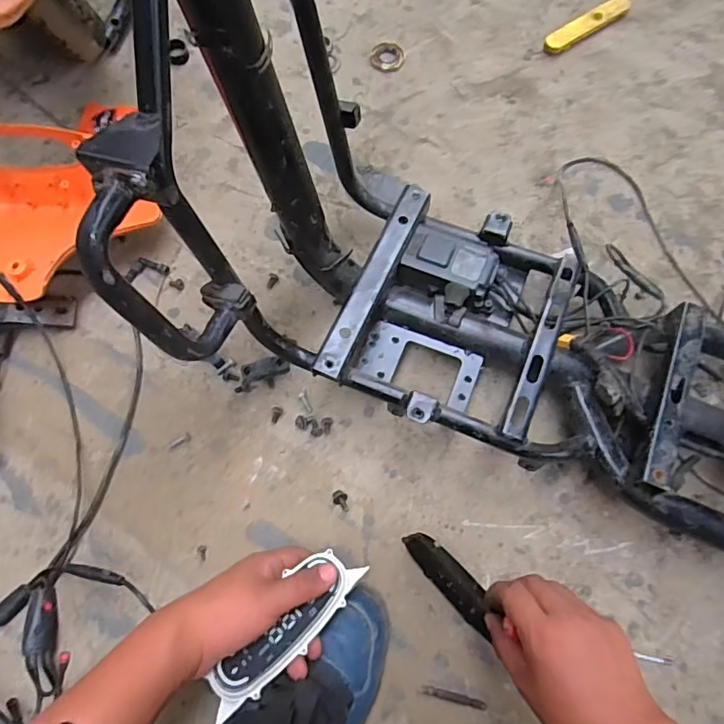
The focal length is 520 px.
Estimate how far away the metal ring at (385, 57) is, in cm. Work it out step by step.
Edges: (369, 57), (405, 57)
True size ≈ 4.7 cm
Size in pixels = 405 − 369 = 36 px
Distance from the camera = focal length × true size / size in pixels = 520 × 4.7 / 36 = 67.9 cm
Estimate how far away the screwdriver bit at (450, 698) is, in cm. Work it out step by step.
Edges: (421, 688), (486, 706)
True size ≈ 6.0 cm
Size in pixels = √((486 − 421)² + (706 − 688)²) = 67 px
Distance from the camera = focal length × true size / size in pixels = 520 × 6.0 / 67 = 46.6 cm
